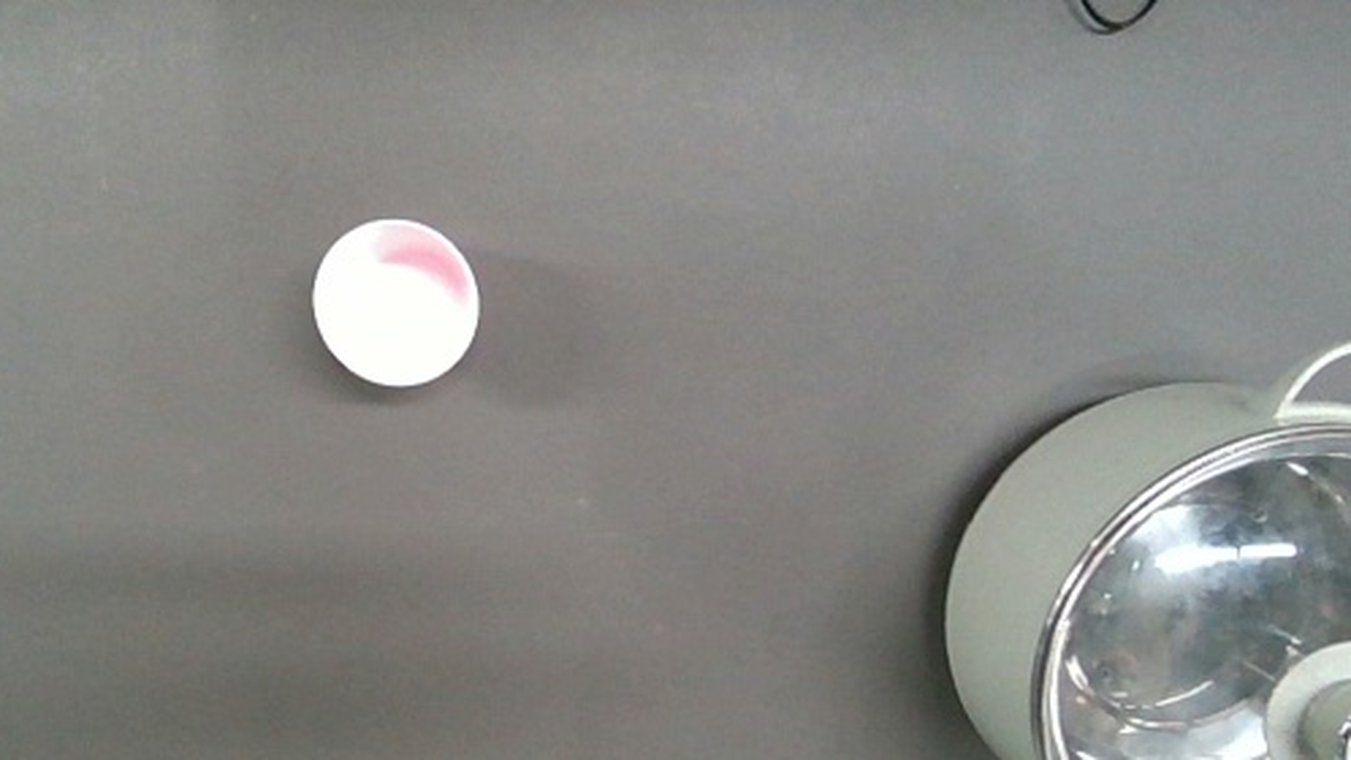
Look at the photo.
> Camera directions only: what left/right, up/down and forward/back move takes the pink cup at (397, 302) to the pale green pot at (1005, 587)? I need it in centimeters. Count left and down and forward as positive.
(-30.7, 14.9, -3.9)
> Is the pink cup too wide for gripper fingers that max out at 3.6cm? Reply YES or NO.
YES.
